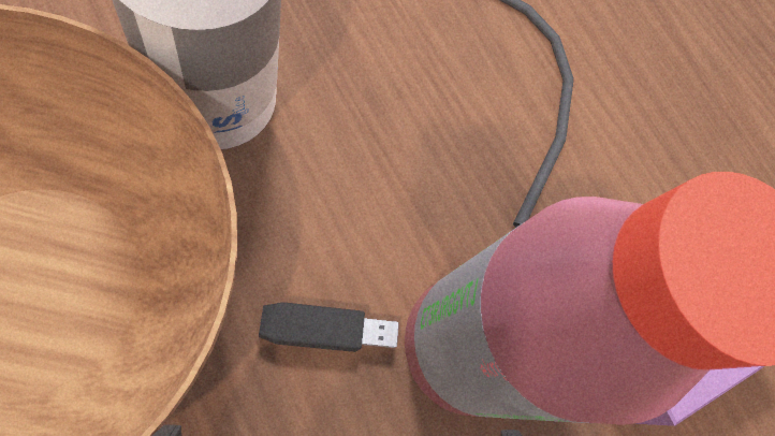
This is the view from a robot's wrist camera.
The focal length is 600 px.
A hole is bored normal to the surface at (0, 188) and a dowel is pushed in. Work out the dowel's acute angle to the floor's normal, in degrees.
about 38°
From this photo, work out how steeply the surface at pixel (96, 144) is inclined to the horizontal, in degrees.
about 46°
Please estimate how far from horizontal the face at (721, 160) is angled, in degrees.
about 0°
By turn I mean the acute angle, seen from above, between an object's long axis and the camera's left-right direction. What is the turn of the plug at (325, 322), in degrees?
about 5°
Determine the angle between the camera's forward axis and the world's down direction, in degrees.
about 20°
